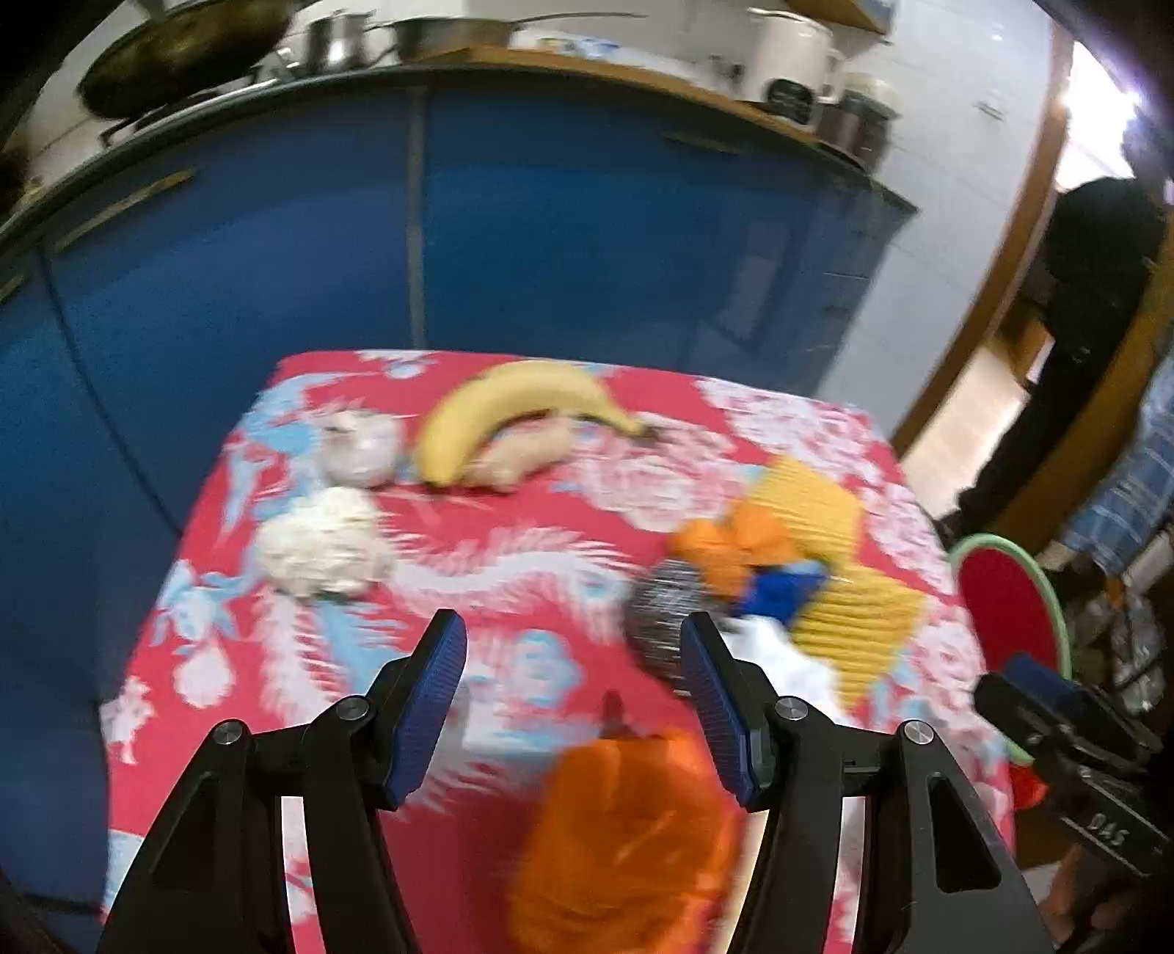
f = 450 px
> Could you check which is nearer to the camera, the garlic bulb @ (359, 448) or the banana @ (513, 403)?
The garlic bulb.
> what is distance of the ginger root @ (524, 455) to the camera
26.2 centimeters.
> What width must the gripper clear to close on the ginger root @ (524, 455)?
3.4 centimeters.
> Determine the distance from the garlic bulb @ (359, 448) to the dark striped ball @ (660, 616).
18.0 centimeters.
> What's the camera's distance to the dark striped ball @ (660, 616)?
19.1 centimeters.
